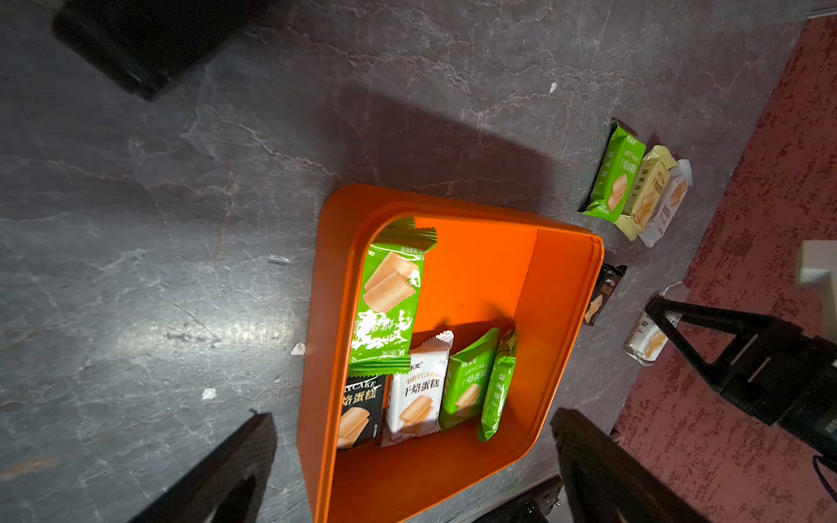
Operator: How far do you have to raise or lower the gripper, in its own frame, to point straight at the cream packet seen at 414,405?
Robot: 10.2 cm down
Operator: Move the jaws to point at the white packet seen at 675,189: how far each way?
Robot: 29.8 cm right / 0.3 cm up
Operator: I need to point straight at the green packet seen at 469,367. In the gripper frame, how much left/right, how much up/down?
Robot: 4.3 cm right / 9.0 cm down
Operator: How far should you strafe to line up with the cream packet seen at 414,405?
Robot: 0.1 cm left
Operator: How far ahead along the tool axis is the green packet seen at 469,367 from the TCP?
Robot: 11.1 cm
